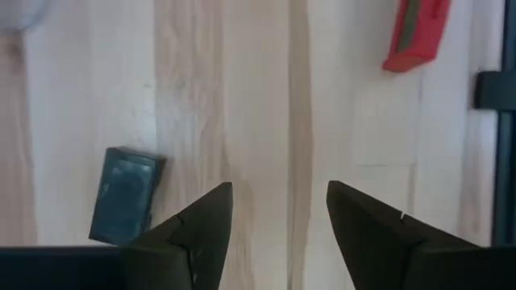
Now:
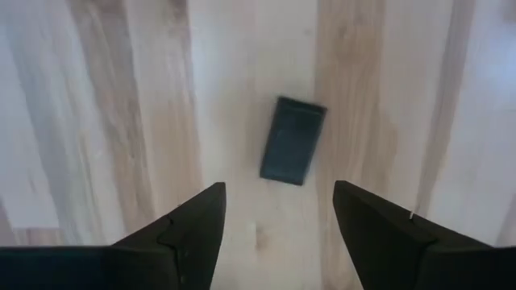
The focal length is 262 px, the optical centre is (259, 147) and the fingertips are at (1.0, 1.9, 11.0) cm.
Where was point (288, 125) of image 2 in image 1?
[115, 178]
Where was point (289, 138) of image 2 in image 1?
[119, 192]
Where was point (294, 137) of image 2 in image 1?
[125, 191]
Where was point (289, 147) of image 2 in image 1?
[120, 203]
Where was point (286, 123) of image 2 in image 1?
[113, 176]
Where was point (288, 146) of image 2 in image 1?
[118, 201]
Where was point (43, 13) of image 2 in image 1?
out of view
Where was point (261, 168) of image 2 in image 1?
[92, 228]
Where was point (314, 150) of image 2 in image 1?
[151, 205]
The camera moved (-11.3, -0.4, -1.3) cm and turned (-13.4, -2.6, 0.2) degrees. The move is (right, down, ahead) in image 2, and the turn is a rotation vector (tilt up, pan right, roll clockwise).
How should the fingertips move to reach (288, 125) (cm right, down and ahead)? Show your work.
In image 1: (115, 178)
Lens distortion: small
Without the rotation = (115, 178) rotated by (13.4, 2.6, -0.2) degrees = (130, 117)
Parallax in x = 130 - 288 = -158 px
Pixels from centre = 130 - 259 = -129 px
Depth = (focal length * move right - pixels from centre * move ahead) / parallax = (262 * (-11.3) - (-129) * (-1.3)) / (-158) = (-2960.6 - 167.7) / (-158) = -3128.3 / (-158) = 19.8 cm
Right of the camera = (x - centre x) * depth / focal length = (288 - 259) * 19.8 / 262 = 2.2 cm
Down from the camera = (y - centre y) * depth / focal length = (125 - 147) * 19.8 / 262 = -1.7 cm
From the fingertips = (right, down, depth) - fingertips = (2.2, -1.7, 19.8) - (1.0, 1.9, 11.0) = (1.2, -3.6, 8.8) cm
Between the fingers? no
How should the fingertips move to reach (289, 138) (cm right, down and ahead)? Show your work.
In image 1: (119, 192)
Lens distortion: small
Without the rotation = (119, 192) rotated by (13.4, 2.6, -0.2) degrees = (136, 130)
Parallax in x = 136 - 289 = -153 px
Pixels from centre = 136 - 259 = -123 px
Depth = (focal length * move right - pixels from centre * move ahead) / parallax = (262 * (-11.3) - (-123) * (-1.3)) / (-153) = (-2960.6 - 159.9) / (-153) = -3120.5 / (-153) = 20.4 cm
Right of the camera = (x - centre x) * depth / focal length = (289 - 259) * 20.4 / 262 = 2.3 cm
Down from the camera = (y - centre y) * depth / focal length = (138 - 147) * 20.4 / 262 = -0.7 cm
From the fingertips = (right, down, depth) - fingertips = (2.3, -0.7, 20.4) - (1.0, 1.9, 11.0) = (1.3, -2.6, 9.4) cm
Between the fingers? no
